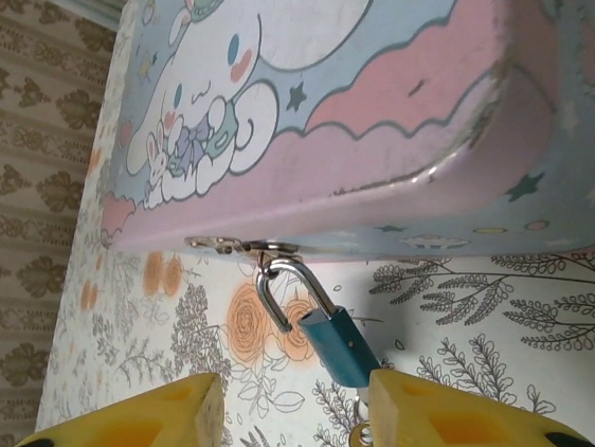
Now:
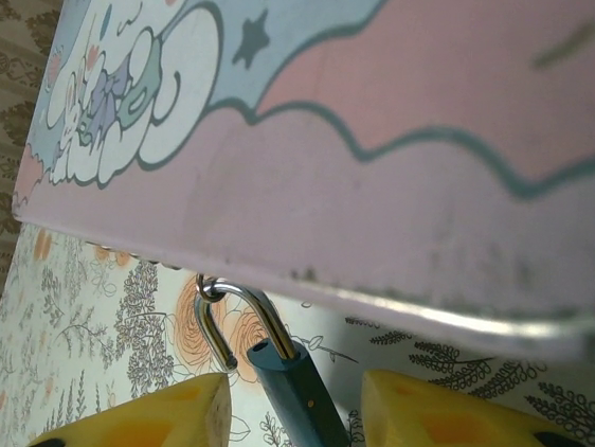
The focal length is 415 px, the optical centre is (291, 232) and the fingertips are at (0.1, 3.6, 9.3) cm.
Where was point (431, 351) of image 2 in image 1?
[435, 298]
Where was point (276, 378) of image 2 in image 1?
[322, 331]
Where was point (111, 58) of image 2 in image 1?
[190, 118]
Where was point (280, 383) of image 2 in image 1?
[325, 334]
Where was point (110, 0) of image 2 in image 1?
[179, 81]
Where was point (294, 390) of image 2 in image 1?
[338, 332]
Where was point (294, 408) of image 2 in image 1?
[338, 352]
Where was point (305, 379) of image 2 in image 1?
[345, 326]
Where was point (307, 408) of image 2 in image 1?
[348, 347]
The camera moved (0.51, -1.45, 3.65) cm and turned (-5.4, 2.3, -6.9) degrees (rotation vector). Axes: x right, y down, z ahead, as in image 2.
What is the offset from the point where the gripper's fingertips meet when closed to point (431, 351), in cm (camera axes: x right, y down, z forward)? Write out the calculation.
Same point in image 1: (435, 298)
Lens distortion: small
With the camera's turn undone = (435, 298) rotated by (5.4, -2.3, 6.9) degrees = (409, 273)
Shift in y = 273 − 351 = -78 px
Pixels from centre = 273 − 232 = 41 px
Depth = (focal length × move down − pixels from centre × move ahead) / shift = (415 × (-1.45) − 41 × 3.65) / (-78) = (-601.75 − 149.65) / (-78) = -751.4 / (-78) = 9.6 cm
Right of the camera = (x − centre x) × depth / focal length = (431 − 291) × 9.6 / 415 = 3.2 cm
Down from the camera = (y − centre y) × depth / focal length = (351 − 232) × 9.6 / 415 = 2.8 cm
From the fingertips = (right, down, depth) − fingertips = (3.2, 2.8, 9.6) − (0.1, 3.6, 9.3) = (3.1, -0.8, 0.3) cm
Between the fingers? maybe
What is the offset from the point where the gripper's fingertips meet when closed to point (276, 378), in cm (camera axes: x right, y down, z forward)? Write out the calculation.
Same point in image 1: (322, 331)
Lens distortion: small
With the camera's turn undone = (322, 331) rotated by (5.4, -2.3, 6.9) degrees = (295, 292)
Shift in y = 292 − 378 = -86 px
Pixels from centre = 292 − 232 = 60 px
Depth = (focal length × move down − pixels from centre × move ahead) / shift = (415 × (-1.45) − 60 × 3.65) / (-86) = (-601.75 − 219) / (-86) = -820.75 / (-86) = 9.5 cm
Right of the camera = (x − centre x) × depth / focal length = (276 − 291) × 9.5 / 415 = -0.3 cm
Down from the camera = (y − centre y) × depth / focal length = (378 − 232) × 9.5 / 415 = 3.3 cm
From the fingertips = (right, down, depth) − fingertips = (-0.3, 3.3, 9.5) − (0.1, 3.6, 9.3) = (-0.4, -0.3, 0.2) cm
Between the fingers? yes
